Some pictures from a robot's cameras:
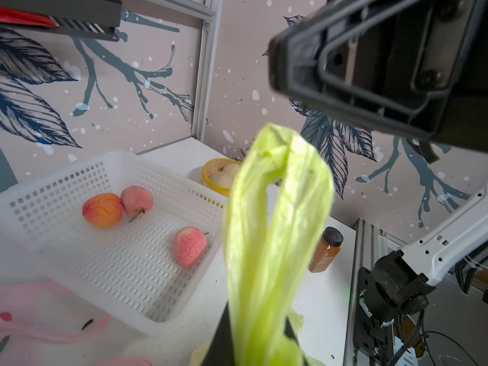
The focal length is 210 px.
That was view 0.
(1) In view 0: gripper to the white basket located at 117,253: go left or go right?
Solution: left
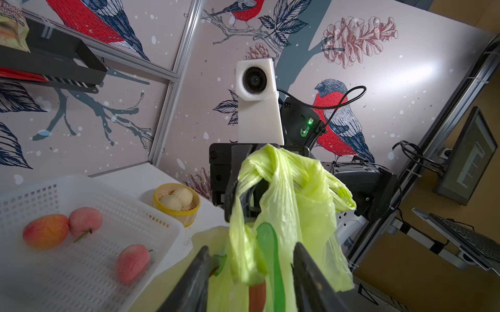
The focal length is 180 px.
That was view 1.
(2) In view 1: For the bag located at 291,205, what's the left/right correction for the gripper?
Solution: right: 2.7 cm
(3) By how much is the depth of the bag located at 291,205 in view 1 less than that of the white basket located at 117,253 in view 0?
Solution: 28.7 cm
